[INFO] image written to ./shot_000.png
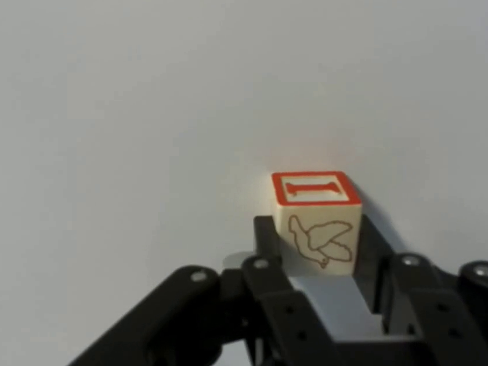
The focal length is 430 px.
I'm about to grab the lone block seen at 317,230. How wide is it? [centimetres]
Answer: Approx. 3.0 cm.
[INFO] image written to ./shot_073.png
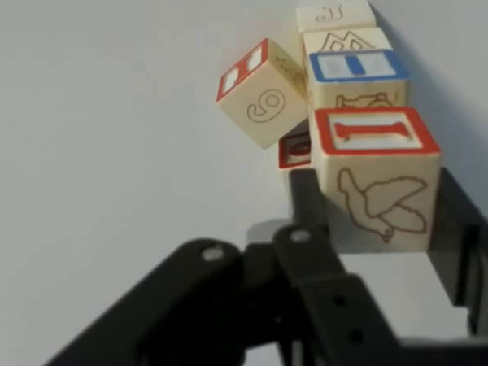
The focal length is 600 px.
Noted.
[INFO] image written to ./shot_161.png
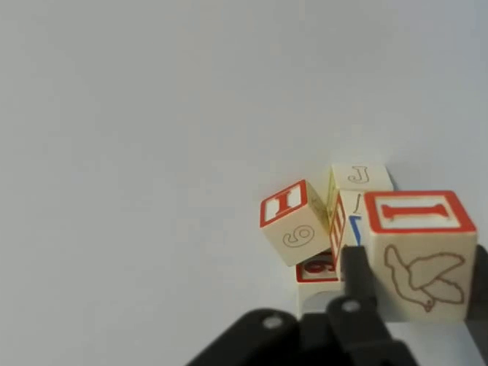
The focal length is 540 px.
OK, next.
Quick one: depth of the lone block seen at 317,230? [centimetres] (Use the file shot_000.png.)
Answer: Approx. 14.8 cm.
